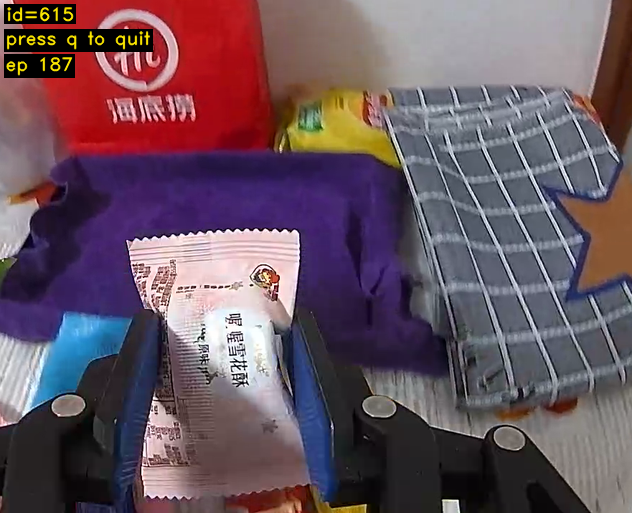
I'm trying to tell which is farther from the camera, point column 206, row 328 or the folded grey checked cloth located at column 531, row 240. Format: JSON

{"result": "folded grey checked cloth located at column 531, row 240"}

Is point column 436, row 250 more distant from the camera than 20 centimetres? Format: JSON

{"result": true}

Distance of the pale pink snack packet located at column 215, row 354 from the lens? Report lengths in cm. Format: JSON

{"result_cm": 11}

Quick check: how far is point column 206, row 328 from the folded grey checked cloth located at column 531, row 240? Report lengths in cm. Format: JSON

{"result_cm": 35}

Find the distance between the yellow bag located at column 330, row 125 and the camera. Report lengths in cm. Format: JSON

{"result_cm": 45}

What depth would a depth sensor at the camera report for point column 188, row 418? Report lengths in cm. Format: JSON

{"result_cm": 11}

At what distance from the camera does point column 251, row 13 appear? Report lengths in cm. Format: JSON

{"result_cm": 33}

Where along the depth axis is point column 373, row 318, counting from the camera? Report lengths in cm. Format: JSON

{"result_cm": 32}

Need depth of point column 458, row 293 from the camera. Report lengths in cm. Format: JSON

{"result_cm": 31}

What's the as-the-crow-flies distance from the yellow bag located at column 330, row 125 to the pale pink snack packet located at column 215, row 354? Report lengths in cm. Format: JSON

{"result_cm": 38}

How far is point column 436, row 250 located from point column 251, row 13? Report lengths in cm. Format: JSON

{"result_cm": 25}

